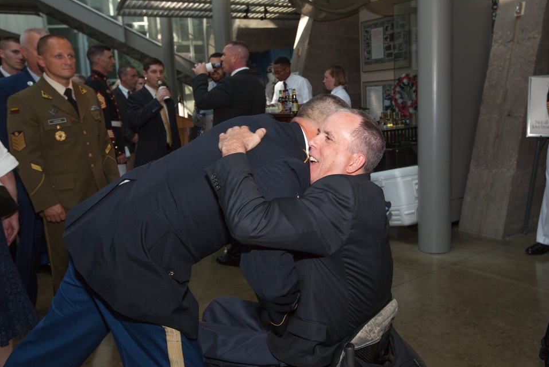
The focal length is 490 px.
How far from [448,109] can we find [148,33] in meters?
12.2

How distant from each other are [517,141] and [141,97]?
3732mm

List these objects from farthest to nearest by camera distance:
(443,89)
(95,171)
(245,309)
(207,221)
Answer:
(443,89), (95,171), (245,309), (207,221)

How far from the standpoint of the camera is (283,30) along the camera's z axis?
14770 millimetres

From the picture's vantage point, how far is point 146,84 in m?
5.11

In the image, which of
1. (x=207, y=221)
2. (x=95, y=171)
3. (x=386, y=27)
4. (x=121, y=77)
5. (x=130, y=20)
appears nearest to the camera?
(x=207, y=221)

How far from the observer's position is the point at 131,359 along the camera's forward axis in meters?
1.80

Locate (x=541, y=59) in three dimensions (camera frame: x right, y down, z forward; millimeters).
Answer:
(2601, -1205, 4766)

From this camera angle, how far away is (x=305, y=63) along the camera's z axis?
9679 millimetres

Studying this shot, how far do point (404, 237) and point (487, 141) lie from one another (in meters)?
1.31

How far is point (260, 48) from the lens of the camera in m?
14.6

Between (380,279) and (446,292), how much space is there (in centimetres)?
220

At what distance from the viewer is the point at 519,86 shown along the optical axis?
4.82 m

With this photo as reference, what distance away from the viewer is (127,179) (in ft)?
6.14

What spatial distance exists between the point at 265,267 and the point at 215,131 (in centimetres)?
57

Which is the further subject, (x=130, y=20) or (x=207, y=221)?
(x=130, y=20)

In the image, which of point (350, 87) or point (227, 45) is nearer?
point (227, 45)

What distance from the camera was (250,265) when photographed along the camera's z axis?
1.66 metres

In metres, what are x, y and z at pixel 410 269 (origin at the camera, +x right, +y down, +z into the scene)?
(1.16, 0.74, 4.19)

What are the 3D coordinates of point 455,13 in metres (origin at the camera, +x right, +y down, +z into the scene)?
(1.84, -1.73, 4.98)

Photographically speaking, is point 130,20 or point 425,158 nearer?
point 425,158

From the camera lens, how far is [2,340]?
2388mm

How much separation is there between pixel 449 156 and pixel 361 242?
3.17m
